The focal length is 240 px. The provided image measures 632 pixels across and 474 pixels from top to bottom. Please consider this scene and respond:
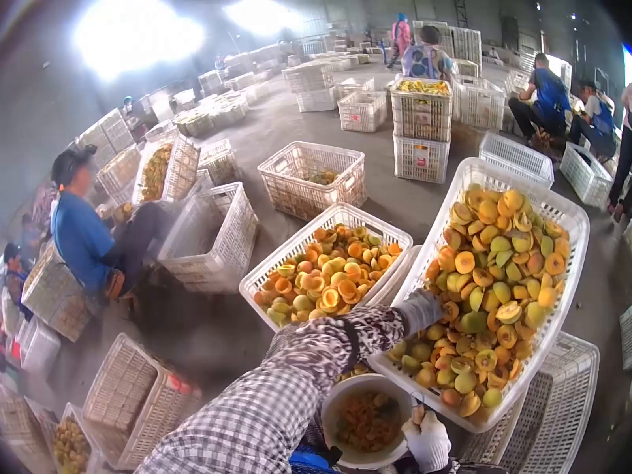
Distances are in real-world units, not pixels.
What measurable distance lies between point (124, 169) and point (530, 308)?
2820 millimetres

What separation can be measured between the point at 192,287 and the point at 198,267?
21.1 centimetres

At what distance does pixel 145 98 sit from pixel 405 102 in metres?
5.119

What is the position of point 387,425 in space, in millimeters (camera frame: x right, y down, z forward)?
(247, 627, 606)

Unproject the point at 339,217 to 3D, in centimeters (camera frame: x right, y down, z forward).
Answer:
(9.7, -7.9, 97.5)

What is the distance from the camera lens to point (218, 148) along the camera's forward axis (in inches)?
72.41

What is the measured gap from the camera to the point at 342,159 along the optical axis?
4.291ft

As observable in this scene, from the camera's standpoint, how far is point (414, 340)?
0.554 meters

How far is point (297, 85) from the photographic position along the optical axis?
2384mm

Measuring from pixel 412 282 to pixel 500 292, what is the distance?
201 mm

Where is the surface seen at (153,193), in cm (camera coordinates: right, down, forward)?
(-105.9, -29.4, 131.2)

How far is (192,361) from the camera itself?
1.206 metres

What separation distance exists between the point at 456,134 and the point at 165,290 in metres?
2.271

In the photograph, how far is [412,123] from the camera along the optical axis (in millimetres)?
1140

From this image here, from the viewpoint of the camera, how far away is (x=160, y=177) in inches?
51.45

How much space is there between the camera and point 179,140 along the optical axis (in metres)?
1.279

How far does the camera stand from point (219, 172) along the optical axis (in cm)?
165.6
